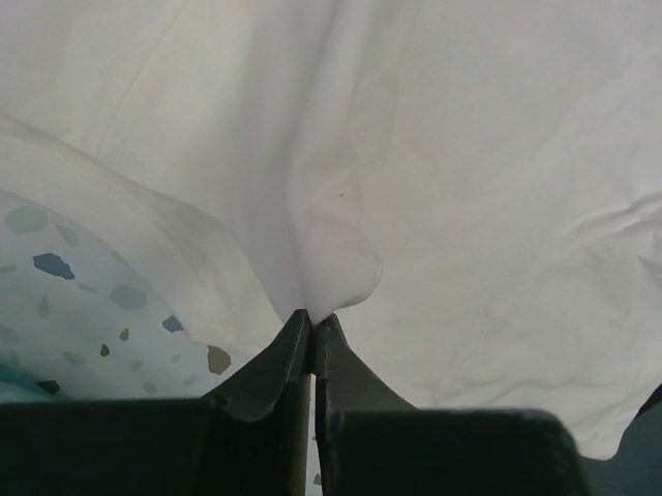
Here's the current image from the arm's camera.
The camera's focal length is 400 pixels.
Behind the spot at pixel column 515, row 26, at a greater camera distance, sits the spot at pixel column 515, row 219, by 4.6 centimeters.
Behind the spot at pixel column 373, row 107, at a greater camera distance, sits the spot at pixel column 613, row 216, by 6.2 centimeters.
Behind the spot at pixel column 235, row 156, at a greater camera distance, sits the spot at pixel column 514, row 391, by 10.8 centimeters.
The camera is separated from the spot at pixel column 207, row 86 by 20.7 centimeters.
